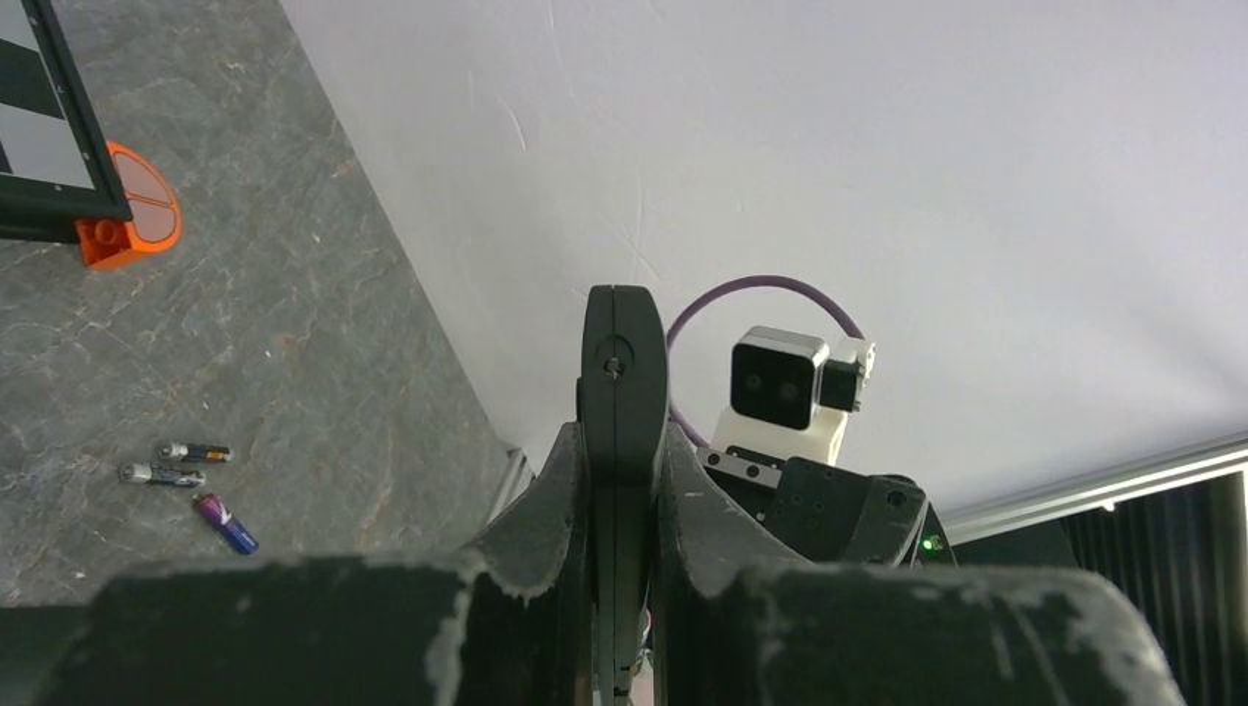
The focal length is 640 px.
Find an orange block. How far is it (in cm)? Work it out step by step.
Pixel: (118, 241)
Endpoints: (113, 268), (151, 166)
Size in the image = √((151 − 113)² + (268 − 166)²) = 109 px
Real size ≈ 6.2 cm
Distance = focal length × real size / size in the image = 640 × 6.2 / 109 = 36.4 cm
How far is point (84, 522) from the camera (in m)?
0.298
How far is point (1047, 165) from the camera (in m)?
0.680
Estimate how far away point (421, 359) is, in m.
0.662
